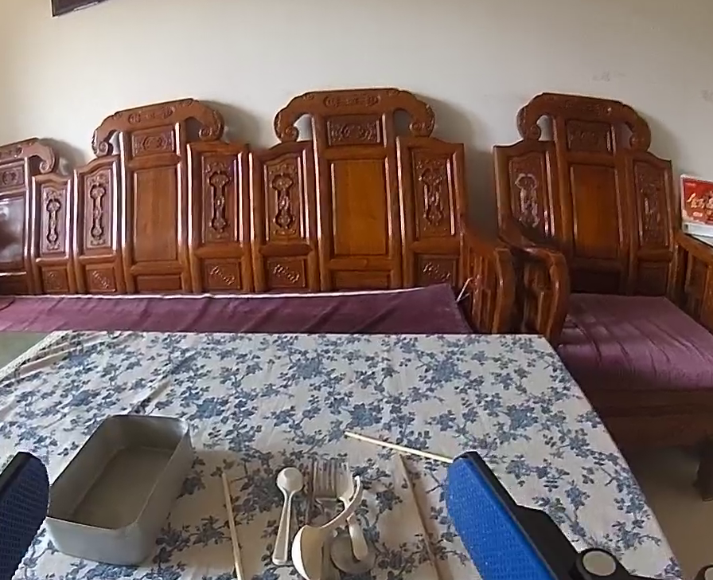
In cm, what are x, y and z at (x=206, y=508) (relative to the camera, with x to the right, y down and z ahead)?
(-15.8, 24.2, 48.5)

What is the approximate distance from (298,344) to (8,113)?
171.0 centimetres

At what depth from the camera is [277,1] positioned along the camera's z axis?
1.457 m

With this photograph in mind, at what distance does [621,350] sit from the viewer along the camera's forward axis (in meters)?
1.028

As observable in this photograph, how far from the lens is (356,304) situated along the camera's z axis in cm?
141.0

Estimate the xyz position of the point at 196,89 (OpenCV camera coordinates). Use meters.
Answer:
(-0.529, -0.713, 1.554)

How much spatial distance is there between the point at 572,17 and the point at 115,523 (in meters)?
1.861

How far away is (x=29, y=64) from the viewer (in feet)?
4.994

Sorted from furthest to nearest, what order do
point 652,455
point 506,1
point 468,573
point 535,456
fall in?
point 506,1 > point 652,455 > point 535,456 > point 468,573

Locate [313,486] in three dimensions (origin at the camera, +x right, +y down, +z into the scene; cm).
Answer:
(-4.3, 22.1, 52.4)

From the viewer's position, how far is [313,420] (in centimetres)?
66.6

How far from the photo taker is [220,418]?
0.663 meters

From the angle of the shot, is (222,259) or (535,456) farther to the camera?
(222,259)

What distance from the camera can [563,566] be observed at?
76mm

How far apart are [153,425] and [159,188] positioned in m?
1.223

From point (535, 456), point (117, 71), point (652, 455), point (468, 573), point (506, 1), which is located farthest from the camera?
point (117, 71)

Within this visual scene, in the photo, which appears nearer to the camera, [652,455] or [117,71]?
[652,455]

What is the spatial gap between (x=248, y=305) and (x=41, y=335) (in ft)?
2.060

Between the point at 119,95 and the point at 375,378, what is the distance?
1.465m

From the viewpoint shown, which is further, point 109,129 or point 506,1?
point 109,129

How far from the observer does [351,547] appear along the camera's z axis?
430mm

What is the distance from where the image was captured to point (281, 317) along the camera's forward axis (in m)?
1.337

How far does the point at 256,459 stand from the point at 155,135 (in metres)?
1.367
